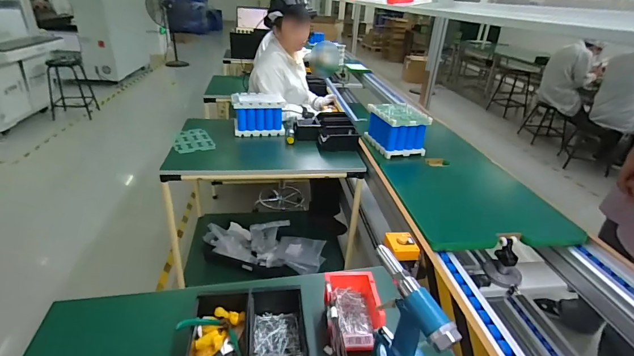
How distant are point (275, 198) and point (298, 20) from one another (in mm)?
1355

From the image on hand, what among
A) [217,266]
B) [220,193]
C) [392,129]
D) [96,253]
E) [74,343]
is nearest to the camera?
[74,343]

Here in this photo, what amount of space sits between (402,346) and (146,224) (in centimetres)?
236.3

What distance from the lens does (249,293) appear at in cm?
70.4

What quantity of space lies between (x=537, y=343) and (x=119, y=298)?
1418mm

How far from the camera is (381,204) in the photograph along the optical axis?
1403 mm

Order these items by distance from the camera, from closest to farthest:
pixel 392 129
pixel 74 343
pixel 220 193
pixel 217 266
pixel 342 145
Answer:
pixel 74 343
pixel 392 129
pixel 342 145
pixel 217 266
pixel 220 193

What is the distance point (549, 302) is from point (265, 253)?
6.354 ft

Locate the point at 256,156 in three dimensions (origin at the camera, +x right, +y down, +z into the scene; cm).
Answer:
(-32.3, -11.6, 181.5)

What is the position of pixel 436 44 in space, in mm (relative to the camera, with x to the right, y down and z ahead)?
(791, -885, 2272)

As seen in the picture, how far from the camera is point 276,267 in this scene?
1.88 metres

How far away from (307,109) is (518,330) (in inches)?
60.89

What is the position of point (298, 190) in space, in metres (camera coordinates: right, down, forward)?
(-0.149, 0.099, 2.769)

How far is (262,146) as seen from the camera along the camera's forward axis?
180.9 cm

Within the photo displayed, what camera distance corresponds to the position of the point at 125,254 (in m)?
2.36

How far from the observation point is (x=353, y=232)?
5.569ft

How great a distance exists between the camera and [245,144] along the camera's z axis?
1.78 meters

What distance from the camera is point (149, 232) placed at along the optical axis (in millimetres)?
2469

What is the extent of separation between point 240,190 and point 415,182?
64.24 inches

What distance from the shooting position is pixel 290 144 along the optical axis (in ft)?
5.79

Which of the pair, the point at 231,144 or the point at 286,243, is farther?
the point at 286,243

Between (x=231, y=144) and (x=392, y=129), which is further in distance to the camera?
(x=231, y=144)

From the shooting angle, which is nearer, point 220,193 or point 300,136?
point 300,136
